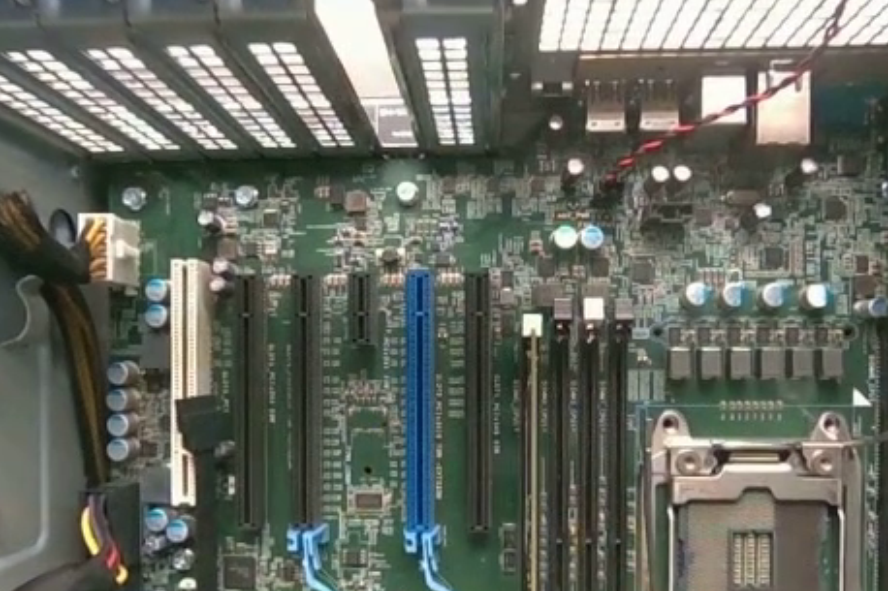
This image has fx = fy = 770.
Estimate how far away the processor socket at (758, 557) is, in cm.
27.1
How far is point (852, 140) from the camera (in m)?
0.269
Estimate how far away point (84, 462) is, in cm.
27.7
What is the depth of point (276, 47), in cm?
18.3
